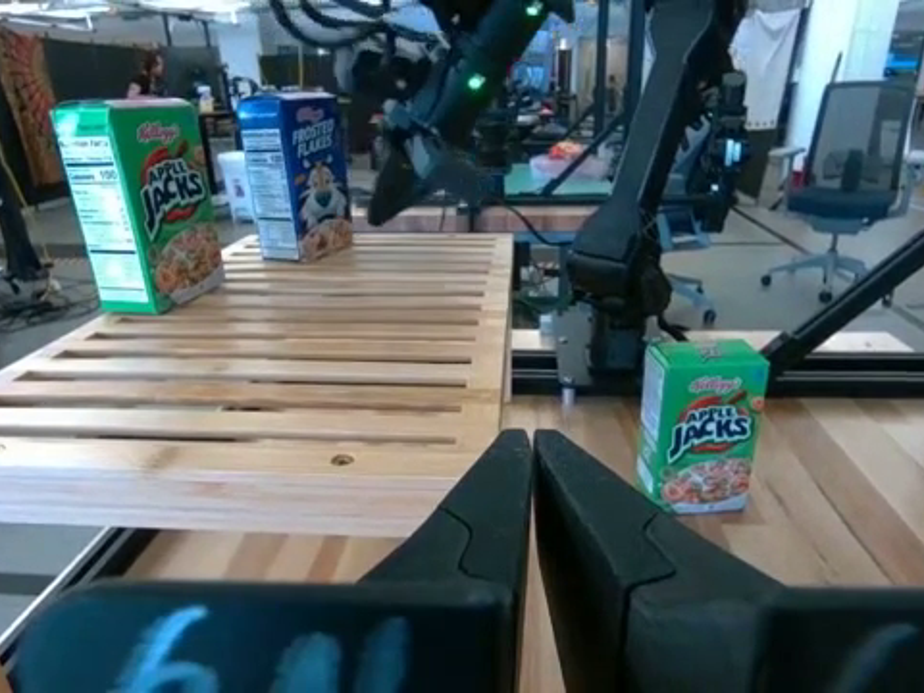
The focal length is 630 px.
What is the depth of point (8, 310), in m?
3.421
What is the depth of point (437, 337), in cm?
34.3
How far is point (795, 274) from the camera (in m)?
3.818
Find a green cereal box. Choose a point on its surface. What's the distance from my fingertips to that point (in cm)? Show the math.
Where the fingertips would meet: at (537, 460), depth: about 11.0 cm
Green cereal box: at (703, 378), depth: about 42.1 cm
Forward = object depth - fingertip depth = 42.1 - 11.0 = 31.1 cm
Right of the fingertips: about 14.1 cm
Down from the fingertips: about -0.1 cm
Total distance = sqrt(forward^2 + right^2 + down^2) = sqrt(31.1^2 + 14.1^2 + (-0.1)^2) = 34.1 cm
